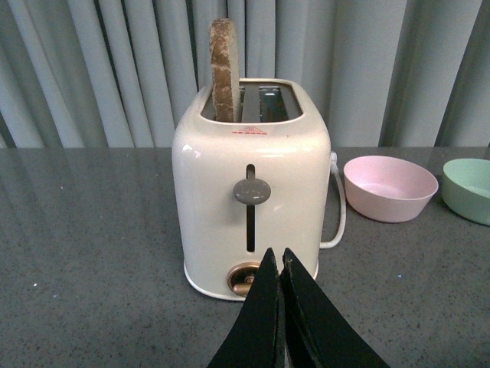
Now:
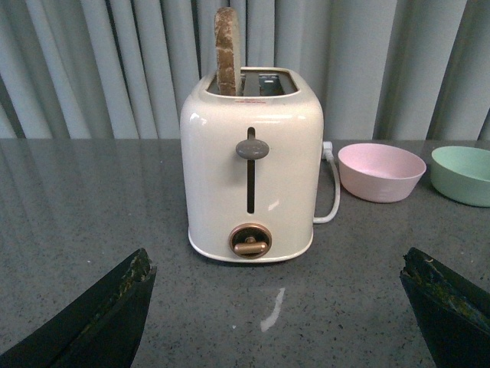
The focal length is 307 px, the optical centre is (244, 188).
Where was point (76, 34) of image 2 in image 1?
[65, 38]
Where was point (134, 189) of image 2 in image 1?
[127, 207]
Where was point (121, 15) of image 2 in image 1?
[111, 19]
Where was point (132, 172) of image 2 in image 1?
[125, 187]
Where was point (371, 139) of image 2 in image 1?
[378, 146]
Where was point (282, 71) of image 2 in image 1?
[284, 84]
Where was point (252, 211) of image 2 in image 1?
[252, 250]
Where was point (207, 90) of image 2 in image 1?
[202, 113]
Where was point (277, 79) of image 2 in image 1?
[279, 92]
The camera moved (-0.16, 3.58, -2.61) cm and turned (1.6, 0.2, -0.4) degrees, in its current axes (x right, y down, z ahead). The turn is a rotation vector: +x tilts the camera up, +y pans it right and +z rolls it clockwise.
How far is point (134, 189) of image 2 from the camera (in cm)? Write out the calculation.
Same point in image 1: (127, 207)
Lens distortion: small
With the camera's turn undone = (127, 207) rotated by (-1.6, -0.2, 0.4) degrees = (125, 215)
Parallax in y = 215 - 189 = 26 px
Pixels from centre = 215 - 188 = 27 px
Depth = (focal length · move down - pixels from centre · move ahead) / parallax = (307 · 3.58 - 27 · (-2.61)) / 26 = (1099.06 - (-70.47)) / 26 = 1169.53 / 26 = 45.0 cm
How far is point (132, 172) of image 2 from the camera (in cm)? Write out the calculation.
Same point in image 1: (125, 187)
Lens distortion: small
With the camera's turn undone = (125, 187) rotated by (-1.6, -0.2, 0.4) degrees = (124, 195)
Parallax in y = 195 - 172 = 23 px
Pixels from centre = 195 - 188 = 7 px
Depth = (focal length · move down - pixels from centre · move ahead) / parallax = (307 · 3.58 - 7 · (-2.61)) / 23 = (1099.06 - (-18.27)) / 23 = 1117.33 / 23 = 48.6 cm
